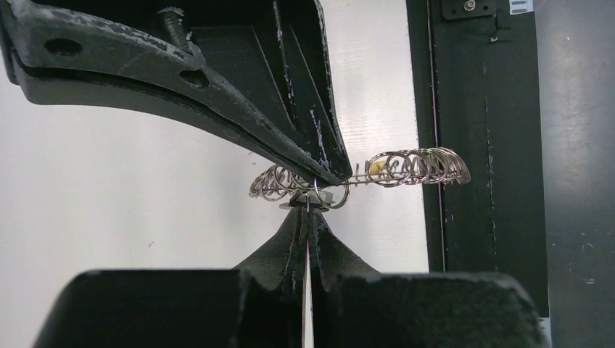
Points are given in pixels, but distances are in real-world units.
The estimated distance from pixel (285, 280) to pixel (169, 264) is 48.0 cm.
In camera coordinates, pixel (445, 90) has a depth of 42.3 cm.
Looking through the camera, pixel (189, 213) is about 47.4 cm away.
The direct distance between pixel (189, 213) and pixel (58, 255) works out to 24.5 cm.
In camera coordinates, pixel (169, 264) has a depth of 48.2 cm.
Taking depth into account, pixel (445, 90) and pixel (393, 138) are 9.4 cm apart.
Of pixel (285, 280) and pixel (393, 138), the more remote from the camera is pixel (393, 138).
